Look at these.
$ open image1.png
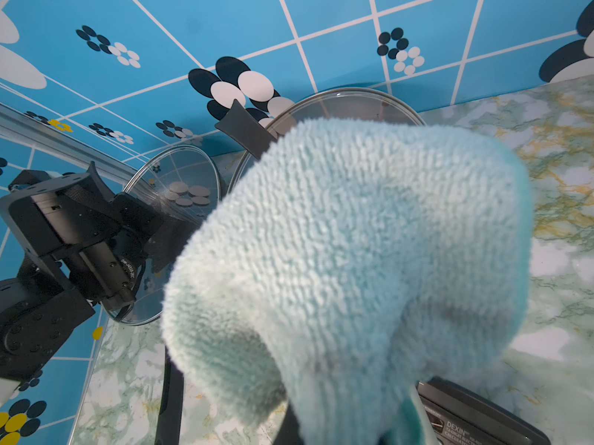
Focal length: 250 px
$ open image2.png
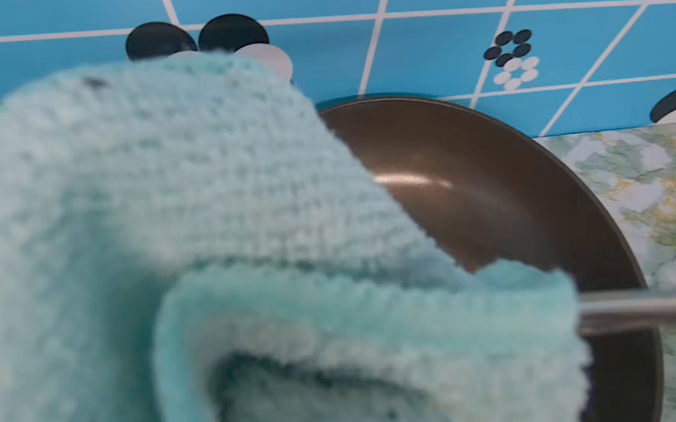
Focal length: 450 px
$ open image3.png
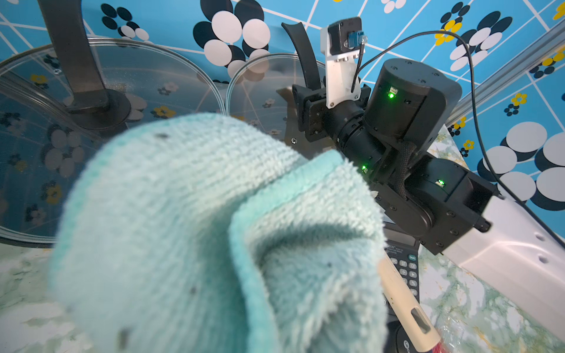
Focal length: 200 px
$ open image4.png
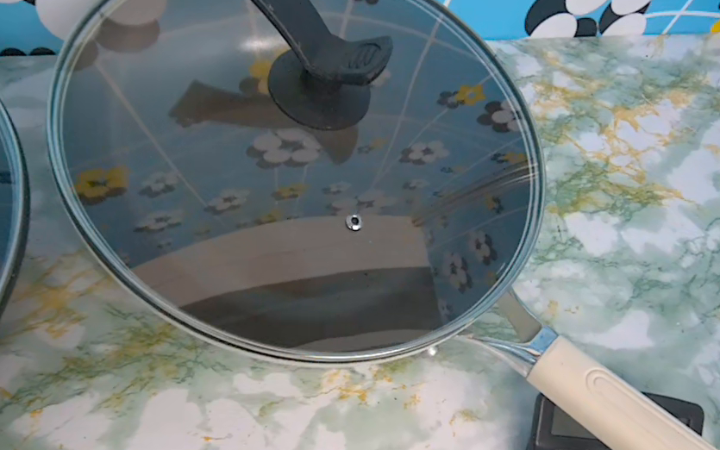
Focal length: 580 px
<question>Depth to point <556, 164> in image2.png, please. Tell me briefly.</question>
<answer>380 millimetres from the camera.</answer>
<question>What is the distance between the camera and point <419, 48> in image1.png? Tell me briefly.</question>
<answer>Roughly 298 millimetres from the viewpoint.</answer>
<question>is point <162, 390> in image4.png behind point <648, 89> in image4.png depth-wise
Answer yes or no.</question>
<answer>no</answer>
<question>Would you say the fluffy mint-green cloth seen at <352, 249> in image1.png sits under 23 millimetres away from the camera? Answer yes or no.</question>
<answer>no</answer>
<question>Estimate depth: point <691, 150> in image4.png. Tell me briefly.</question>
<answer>604 millimetres, roughly.</answer>
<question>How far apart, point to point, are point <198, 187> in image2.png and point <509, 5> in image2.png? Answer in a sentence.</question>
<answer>My estimate is 356 millimetres.</answer>
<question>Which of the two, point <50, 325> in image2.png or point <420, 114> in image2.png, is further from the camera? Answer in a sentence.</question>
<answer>Point <420, 114> in image2.png is further away.</answer>
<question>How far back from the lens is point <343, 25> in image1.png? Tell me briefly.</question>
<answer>290 millimetres or so.</answer>
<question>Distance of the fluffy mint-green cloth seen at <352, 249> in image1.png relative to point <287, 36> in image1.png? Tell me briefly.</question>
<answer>Roughly 346 millimetres in a straight line.</answer>
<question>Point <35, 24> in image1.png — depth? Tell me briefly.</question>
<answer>364 millimetres or so.</answer>
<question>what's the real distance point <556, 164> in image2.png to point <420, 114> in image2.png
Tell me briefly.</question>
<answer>~109 millimetres</answer>
